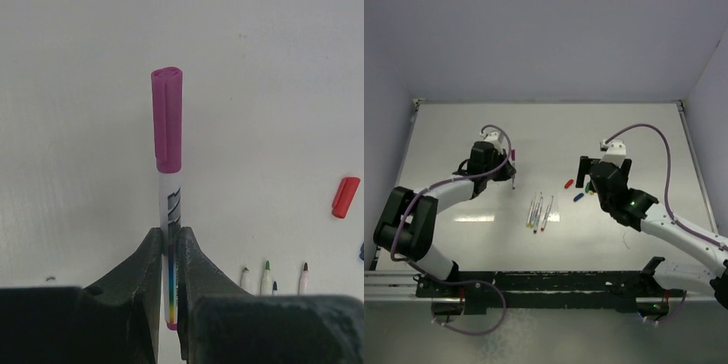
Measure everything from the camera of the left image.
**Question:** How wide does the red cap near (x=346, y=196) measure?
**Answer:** About 1.6 cm

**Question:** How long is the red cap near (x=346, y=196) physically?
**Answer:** About 4.2 cm

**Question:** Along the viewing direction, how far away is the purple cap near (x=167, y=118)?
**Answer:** About 11.5 cm

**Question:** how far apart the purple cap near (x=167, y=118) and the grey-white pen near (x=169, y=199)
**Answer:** About 3.6 cm

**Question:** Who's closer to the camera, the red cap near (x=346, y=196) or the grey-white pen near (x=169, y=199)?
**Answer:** The grey-white pen

